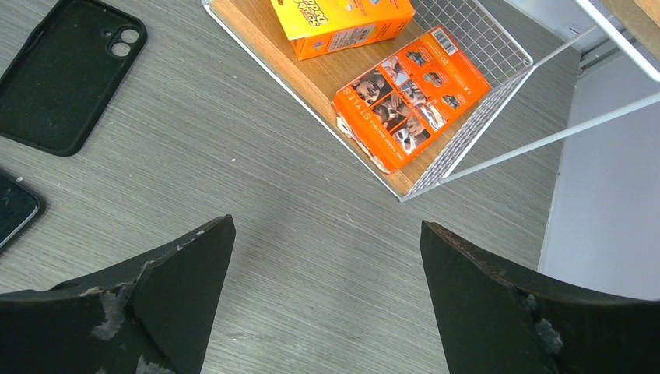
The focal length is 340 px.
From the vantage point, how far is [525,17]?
50.1 centimetres

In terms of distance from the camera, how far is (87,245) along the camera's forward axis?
281 mm

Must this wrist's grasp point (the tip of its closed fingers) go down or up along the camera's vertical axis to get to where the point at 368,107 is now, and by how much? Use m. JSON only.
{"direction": "up", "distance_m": 0.100}

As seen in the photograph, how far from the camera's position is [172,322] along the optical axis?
9.5cm

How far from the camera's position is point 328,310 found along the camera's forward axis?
32.5 cm

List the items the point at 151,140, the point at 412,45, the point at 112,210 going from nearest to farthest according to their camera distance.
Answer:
the point at 112,210
the point at 151,140
the point at 412,45

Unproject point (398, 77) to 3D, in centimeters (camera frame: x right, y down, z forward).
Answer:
(7.3, -12.0, 36.6)

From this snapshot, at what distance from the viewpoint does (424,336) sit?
346 millimetres

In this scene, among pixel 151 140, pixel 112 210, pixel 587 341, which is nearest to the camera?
pixel 587 341

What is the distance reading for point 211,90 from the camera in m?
0.34

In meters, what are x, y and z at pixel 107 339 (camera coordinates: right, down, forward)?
(-0.045, 0.030, 0.067)

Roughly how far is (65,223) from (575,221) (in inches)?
21.36

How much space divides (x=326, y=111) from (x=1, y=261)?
306 mm

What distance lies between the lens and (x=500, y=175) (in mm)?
422

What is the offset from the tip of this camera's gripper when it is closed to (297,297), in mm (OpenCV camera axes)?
(-29, 87, 170)

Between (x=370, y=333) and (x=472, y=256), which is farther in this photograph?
(x=370, y=333)

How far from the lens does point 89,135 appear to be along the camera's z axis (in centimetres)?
29.8

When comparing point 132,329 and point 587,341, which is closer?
point 587,341

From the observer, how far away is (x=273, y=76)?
14.26 inches

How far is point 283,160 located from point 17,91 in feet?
0.78

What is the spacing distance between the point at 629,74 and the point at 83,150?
2.133 ft

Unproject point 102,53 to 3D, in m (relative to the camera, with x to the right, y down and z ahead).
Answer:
(-0.218, -0.128, 0.317)

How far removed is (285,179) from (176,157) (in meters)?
0.10

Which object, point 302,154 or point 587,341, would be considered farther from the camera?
point 302,154

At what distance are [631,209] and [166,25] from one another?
0.53 meters

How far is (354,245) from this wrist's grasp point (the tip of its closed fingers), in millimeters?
204

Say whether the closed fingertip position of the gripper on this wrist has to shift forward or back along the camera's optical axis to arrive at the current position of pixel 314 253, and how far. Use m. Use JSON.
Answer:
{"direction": "forward", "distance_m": 0.184}
